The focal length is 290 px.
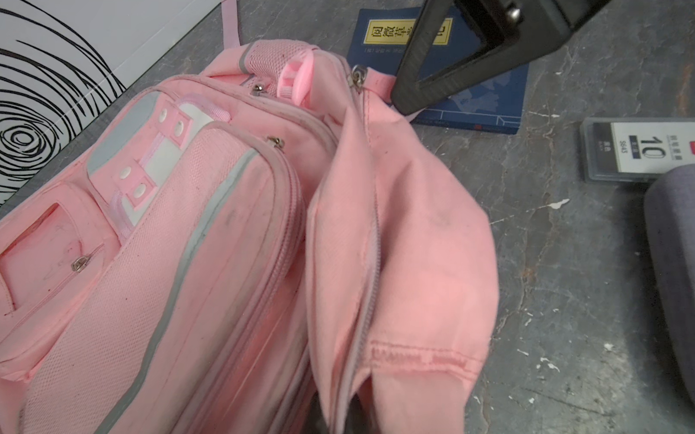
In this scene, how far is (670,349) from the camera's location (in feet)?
0.636

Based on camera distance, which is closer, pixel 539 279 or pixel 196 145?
pixel 196 145

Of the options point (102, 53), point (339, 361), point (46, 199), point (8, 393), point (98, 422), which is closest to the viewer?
point (339, 361)

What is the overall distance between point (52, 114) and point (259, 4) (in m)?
0.328

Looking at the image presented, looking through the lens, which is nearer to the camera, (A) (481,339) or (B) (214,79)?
(A) (481,339)

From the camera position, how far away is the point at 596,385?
0.630ft

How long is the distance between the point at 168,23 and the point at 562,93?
0.532 m

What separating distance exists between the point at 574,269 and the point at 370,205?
0.202m

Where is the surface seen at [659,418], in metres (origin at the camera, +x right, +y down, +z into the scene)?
(0.194, 0.118, 0.180)

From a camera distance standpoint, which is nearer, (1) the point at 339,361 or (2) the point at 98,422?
(1) the point at 339,361

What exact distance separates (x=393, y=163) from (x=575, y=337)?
0.185 m

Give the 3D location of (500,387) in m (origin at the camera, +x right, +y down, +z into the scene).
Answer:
(0.107, 0.112, 0.200)

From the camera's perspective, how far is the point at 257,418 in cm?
11.6

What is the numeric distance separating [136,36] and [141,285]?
430 mm

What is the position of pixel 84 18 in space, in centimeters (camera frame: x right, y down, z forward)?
(-34.8, -24.4, 38.6)

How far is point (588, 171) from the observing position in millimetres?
245

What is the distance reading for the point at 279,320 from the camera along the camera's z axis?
0.433 ft

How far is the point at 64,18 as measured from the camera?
1.222 feet

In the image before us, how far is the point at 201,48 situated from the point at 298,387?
0.459 meters

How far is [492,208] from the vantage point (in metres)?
0.254

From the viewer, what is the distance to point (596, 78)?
0.944ft

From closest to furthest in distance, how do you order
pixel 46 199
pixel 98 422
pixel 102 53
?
pixel 98 422
pixel 46 199
pixel 102 53

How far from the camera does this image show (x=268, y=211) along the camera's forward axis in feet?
0.461
